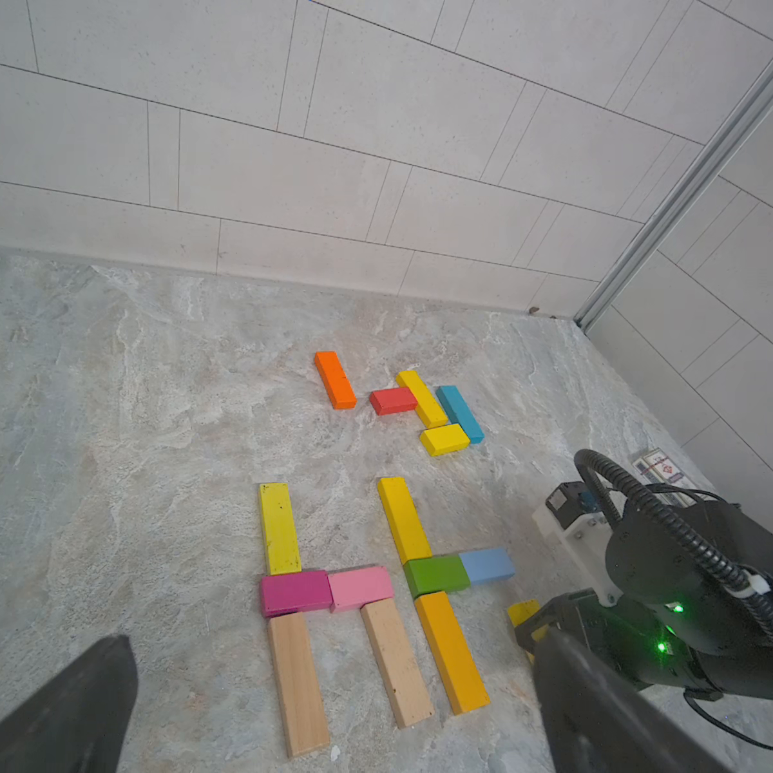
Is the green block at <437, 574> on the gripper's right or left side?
For the green block at <437, 574>, it's right.
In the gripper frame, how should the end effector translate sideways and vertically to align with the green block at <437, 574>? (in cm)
Shift 9.7 cm to the right and 23.8 cm down.
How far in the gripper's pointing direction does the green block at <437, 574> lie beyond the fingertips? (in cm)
24.1 cm from the fingertips.
